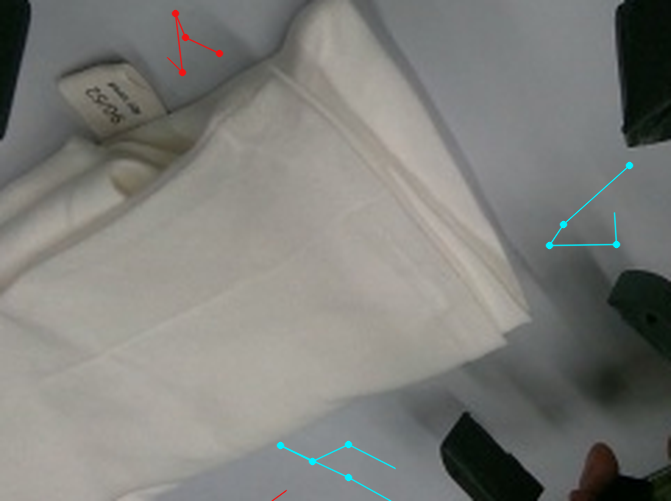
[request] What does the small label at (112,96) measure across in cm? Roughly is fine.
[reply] About 2 centimetres.
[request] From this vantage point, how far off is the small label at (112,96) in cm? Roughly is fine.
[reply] About 17 centimetres.
